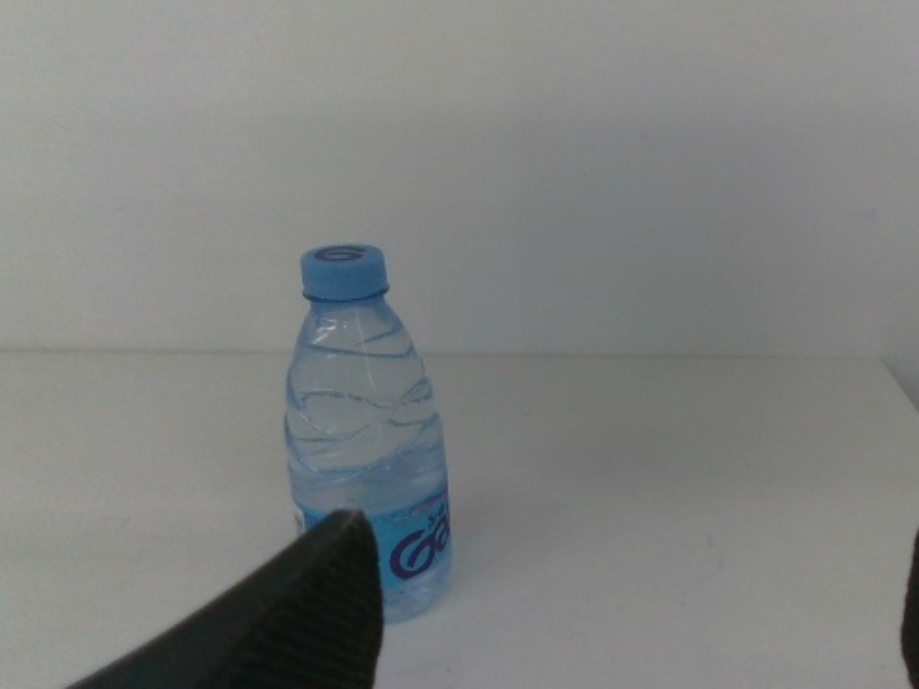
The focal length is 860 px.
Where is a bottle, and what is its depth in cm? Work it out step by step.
Position in the image: (362, 423)
Edge pixels: (285, 442), (441, 426)
Size in pixels = √((441 − 285)² + (442 − 426)²) = 157 px
Physical size ≈ 6.4 cm
Distance = focal length × physical size / size in pixels = 860 × 6.4 / 157 = 35.1 cm
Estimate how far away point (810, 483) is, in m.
0.494
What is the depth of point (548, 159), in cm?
58.9
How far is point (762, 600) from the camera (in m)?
0.399
